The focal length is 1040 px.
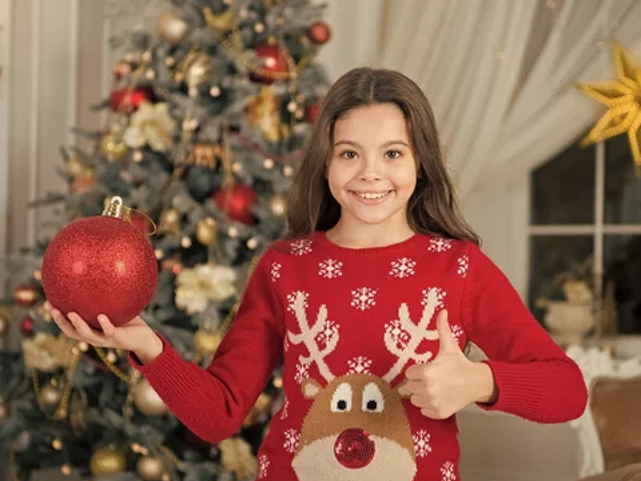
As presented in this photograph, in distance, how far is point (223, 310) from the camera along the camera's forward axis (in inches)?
159

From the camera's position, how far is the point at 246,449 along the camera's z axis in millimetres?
3934

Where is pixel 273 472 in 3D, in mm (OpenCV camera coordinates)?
(-87, 423, 1905)

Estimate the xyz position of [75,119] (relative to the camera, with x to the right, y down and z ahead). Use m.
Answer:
(-1.27, -0.63, 5.40)

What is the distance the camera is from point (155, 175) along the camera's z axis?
4120 mm

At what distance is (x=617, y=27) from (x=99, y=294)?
3878 mm

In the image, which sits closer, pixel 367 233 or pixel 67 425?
pixel 367 233

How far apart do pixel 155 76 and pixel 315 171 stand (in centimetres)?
238

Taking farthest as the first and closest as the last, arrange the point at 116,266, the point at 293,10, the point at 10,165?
the point at 10,165 → the point at 293,10 → the point at 116,266

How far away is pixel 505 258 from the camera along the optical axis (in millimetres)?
5341

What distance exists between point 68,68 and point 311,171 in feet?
11.9

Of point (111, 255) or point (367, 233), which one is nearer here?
point (111, 255)

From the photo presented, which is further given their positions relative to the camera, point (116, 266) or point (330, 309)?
point (330, 309)

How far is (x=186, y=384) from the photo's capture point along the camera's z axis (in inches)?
72.7

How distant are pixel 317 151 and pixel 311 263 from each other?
0.22m

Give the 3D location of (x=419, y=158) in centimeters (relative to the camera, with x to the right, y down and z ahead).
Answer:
(19, -16, 198)

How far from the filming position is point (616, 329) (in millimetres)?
5114

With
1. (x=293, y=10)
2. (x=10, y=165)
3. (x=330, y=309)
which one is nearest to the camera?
(x=330, y=309)

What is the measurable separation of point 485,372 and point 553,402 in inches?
6.9

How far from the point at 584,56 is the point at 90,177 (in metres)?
2.38

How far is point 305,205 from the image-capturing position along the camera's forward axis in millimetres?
2083

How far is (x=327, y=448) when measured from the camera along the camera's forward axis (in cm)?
185

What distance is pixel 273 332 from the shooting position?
2.04 meters
